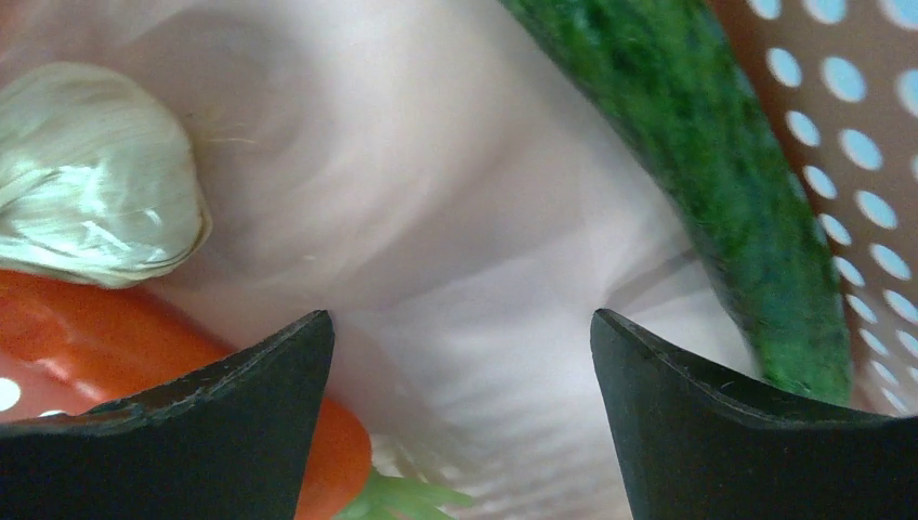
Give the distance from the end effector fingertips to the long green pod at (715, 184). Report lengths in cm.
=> 8.1
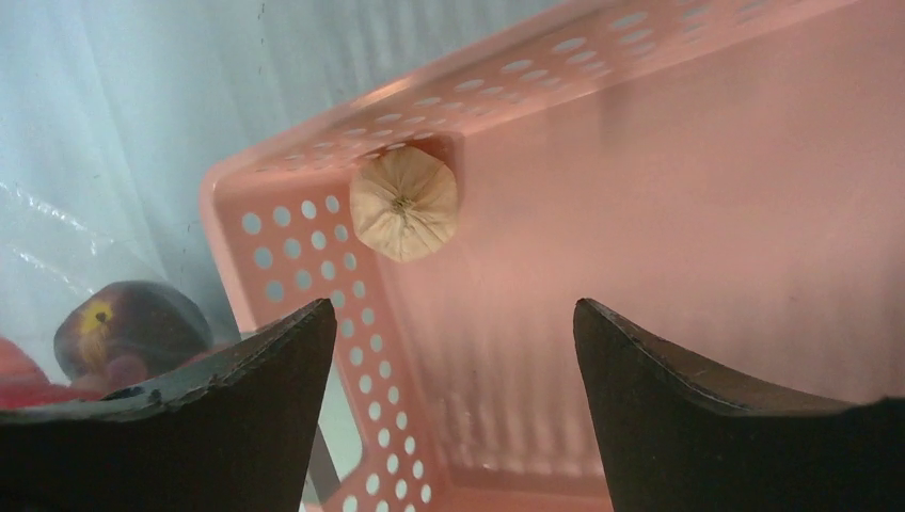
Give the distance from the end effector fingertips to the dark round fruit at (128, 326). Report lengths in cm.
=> 21.9
